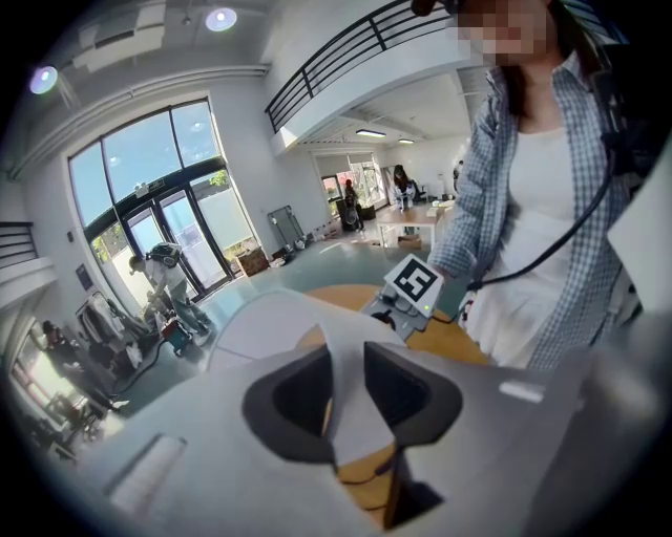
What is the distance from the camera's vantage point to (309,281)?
225.7 cm

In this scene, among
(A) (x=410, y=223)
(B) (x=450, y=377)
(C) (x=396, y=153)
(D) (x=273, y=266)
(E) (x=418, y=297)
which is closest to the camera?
(B) (x=450, y=377)

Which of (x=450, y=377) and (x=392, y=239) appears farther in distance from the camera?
(x=392, y=239)

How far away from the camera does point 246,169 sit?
268.1cm

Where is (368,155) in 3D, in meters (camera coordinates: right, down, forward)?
(0.871, -3.885, 4.841)

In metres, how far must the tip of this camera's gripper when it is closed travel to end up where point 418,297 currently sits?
0.148

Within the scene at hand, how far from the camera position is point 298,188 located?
3.549m

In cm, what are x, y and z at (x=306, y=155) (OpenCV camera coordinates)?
(-93.9, -282.1, 348.4)

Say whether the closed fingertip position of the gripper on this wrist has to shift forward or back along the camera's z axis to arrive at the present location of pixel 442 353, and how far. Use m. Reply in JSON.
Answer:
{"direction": "forward", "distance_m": 0.238}

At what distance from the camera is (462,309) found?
43.2 centimetres

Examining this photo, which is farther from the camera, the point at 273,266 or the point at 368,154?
the point at 368,154

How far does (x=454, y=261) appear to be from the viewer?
296 mm

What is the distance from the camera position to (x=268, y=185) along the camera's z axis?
10.090ft

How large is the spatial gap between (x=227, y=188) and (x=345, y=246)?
2.834 m

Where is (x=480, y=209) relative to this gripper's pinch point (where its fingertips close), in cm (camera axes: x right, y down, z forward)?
(28.7, -17.7, 15.6)

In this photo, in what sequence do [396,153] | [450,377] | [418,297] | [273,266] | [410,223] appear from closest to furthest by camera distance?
[450,377] < [418,297] < [410,223] < [273,266] < [396,153]

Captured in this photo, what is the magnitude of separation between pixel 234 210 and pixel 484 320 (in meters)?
3.983

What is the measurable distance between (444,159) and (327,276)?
5211mm

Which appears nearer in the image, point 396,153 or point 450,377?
point 450,377

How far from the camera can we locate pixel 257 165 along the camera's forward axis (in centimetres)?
281.3

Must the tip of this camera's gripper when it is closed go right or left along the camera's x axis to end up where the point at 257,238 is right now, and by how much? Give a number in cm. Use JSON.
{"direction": "left", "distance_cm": 186.5}

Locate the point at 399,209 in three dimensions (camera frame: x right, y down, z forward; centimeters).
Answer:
(109.7, -111.6, 288.4)

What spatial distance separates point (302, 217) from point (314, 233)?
1.623 feet

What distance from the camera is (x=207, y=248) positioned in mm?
2711

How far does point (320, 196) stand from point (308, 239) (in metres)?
1.227

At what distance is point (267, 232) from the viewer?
10.743 ft

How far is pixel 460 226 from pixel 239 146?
4.000m
